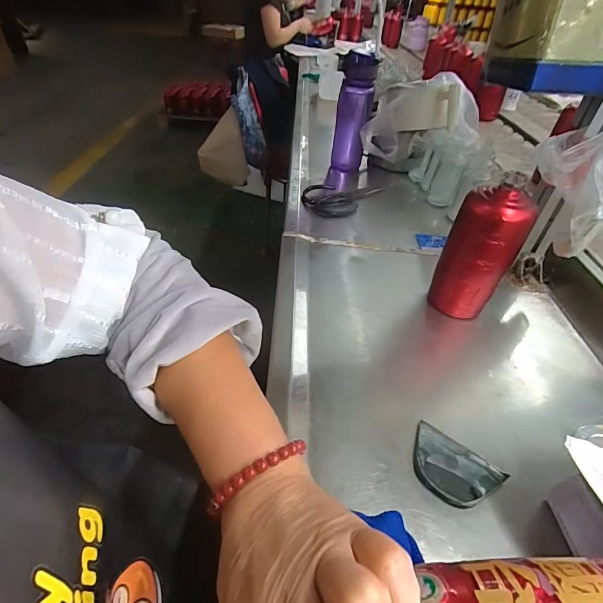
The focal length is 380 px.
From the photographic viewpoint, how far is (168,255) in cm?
30.1

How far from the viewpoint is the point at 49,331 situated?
0.794 ft

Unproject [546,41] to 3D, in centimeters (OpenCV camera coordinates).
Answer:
(25.4, -26.9, 38.9)

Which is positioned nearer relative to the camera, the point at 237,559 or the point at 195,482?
the point at 237,559

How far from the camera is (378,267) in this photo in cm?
58.6

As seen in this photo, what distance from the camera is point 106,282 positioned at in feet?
0.83

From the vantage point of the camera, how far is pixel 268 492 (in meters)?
0.21

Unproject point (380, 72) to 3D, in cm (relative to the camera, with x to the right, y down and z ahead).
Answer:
(28.6, -82.7, 135.6)

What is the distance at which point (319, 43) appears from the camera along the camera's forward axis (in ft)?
7.19

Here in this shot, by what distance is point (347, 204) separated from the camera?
0.74m

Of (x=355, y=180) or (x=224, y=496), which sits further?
(x=355, y=180)

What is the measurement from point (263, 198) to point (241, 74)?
0.89 metres

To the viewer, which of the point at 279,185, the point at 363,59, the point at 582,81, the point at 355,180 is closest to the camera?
the point at 582,81

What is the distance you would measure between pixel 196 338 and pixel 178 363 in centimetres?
2.0

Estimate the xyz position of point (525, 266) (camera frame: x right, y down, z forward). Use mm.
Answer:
(352, -55, 591)

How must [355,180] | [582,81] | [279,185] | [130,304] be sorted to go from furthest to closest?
[279,185]
[355,180]
[582,81]
[130,304]

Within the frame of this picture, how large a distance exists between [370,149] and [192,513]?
0.78 meters

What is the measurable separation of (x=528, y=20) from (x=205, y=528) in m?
0.65

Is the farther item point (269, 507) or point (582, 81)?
point (582, 81)

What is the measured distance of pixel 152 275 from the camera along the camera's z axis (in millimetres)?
284

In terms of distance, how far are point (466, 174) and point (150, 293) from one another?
67.3 cm

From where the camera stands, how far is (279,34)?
2.15m

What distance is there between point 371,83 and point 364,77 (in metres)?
0.02
